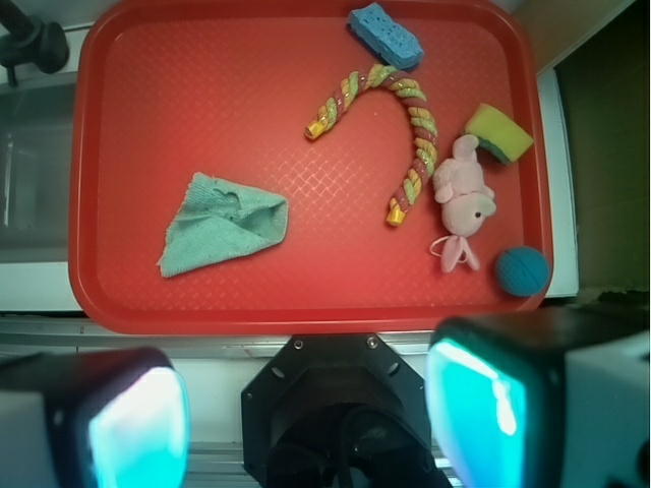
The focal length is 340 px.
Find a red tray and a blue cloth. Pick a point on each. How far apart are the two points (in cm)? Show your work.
Red tray: pixel (306, 306), depth ≈ 29.1 cm
Blue cloth: pixel (224, 224), depth ≈ 28.1 cm
Gap across the image ≈ 9.9 cm
Depth gap = 29.1 - 28.1 = 1.0 cm
Total distance = sqrt(gap across the image^2 + depth gap^2) = sqrt(9.9^2 + 1.0^2) = 10.0 cm
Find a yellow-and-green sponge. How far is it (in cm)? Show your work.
Pixel: (497, 133)
Opposite edges: (486, 150), (511, 119)
Size in pixels = sqrt((511 - 486)^2 + (150 - 119)^2) = 40 px
True size ≈ 3.4 cm
Distance from the camera = focal length * true size / size in pixels = 340 * 3.4 / 40 = 28.9 cm
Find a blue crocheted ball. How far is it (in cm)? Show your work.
Pixel: (521, 269)
Opposite edges: (495, 271), (549, 271)
Size in pixels = 549 - 495 = 54 px
True size ≈ 4.4 cm
Distance from the camera = focal length * true size / size in pixels = 340 * 4.4 / 54 = 27.7 cm
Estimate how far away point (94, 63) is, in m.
0.29
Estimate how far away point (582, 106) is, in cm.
29.9
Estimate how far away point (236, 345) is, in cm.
28.5
